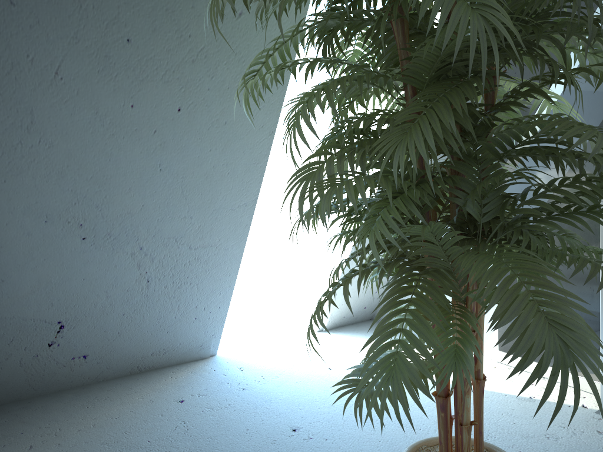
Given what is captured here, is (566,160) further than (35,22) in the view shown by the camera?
No

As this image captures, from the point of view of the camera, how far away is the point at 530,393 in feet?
7.34

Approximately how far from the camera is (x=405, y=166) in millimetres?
1032

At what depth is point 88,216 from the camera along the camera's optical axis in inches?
76.9

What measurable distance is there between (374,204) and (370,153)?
0.14 meters

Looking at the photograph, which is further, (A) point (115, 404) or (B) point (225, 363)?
(B) point (225, 363)

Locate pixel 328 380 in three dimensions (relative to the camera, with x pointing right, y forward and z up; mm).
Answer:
(128, 2495, -738)

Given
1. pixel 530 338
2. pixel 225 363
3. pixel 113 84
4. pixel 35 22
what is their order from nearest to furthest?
pixel 530 338 < pixel 35 22 < pixel 113 84 < pixel 225 363

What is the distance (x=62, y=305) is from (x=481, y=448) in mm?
1720

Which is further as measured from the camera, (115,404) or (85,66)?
(115,404)

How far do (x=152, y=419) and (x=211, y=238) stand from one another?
0.80 metres

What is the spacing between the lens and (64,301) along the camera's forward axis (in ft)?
7.13

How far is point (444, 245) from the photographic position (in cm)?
108

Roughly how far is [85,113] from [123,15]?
342 mm

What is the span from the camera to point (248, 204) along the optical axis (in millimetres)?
2285

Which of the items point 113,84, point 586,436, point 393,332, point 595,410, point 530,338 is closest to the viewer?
point 530,338

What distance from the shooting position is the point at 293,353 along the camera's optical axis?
114 inches

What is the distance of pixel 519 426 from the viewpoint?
6.43ft

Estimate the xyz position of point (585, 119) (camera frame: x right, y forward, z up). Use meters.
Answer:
(1.15, 2.12, 0.43)

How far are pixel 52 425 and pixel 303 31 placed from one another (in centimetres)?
190

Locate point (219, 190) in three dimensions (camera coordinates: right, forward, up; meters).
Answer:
(-0.34, 2.16, 0.15)

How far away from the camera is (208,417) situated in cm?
217

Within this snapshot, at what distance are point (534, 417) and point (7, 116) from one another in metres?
2.14
